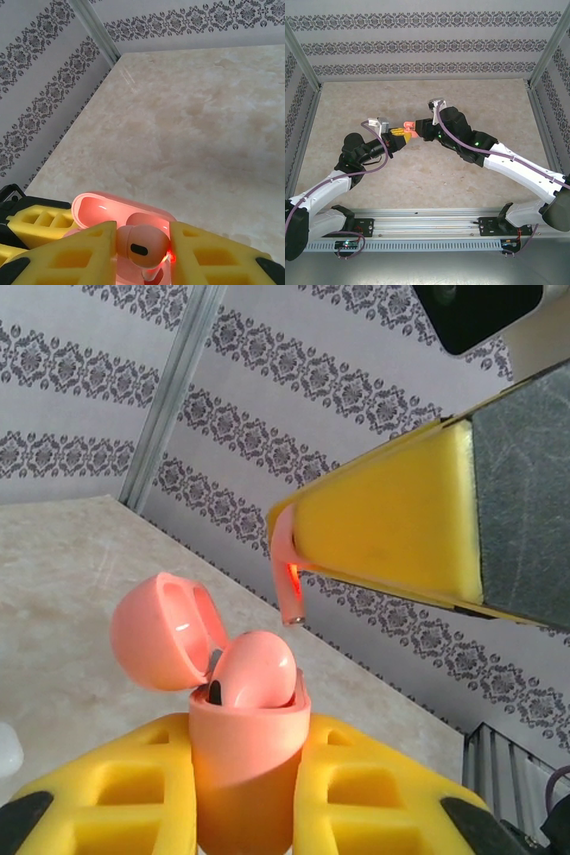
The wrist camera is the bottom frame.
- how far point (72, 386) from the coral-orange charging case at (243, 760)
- 71.5 cm
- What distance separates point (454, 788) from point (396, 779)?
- 0.8 cm
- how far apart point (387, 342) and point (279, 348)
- 17.0 cm
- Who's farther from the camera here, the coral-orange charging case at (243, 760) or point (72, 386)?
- point (72, 386)
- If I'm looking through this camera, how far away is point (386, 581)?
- 9.9 cm
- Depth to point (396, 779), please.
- 6.9 cm
